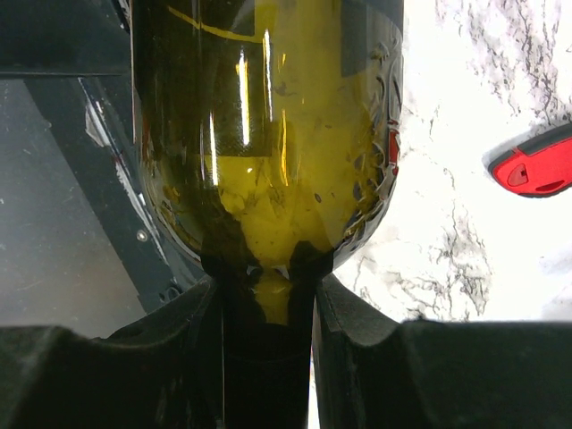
Q: Distance of the spot at pixel x=157, y=76 from the lens?
A: 77 millimeters
Q: The spot at pixel x=96, y=25 — depth?
A: 121 millimeters
Q: How far does the spot at pixel x=147, y=21 sit from the spot at pixel x=157, y=76?
A: 12 millimeters
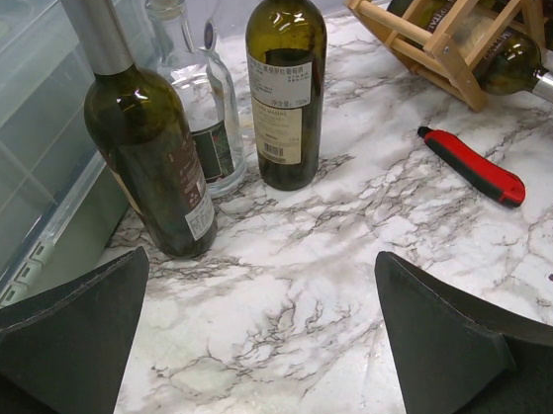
Q: Distance of the spot at pixel x=362, y=339 from the lens?
A: 368 millimeters
Q: The spot at pixel x=440, y=297 — depth?
A: 96 millimeters
Q: How far does the spot at pixel x=440, y=297 sit from the spot at pixel x=122, y=286?
A: 96 millimeters
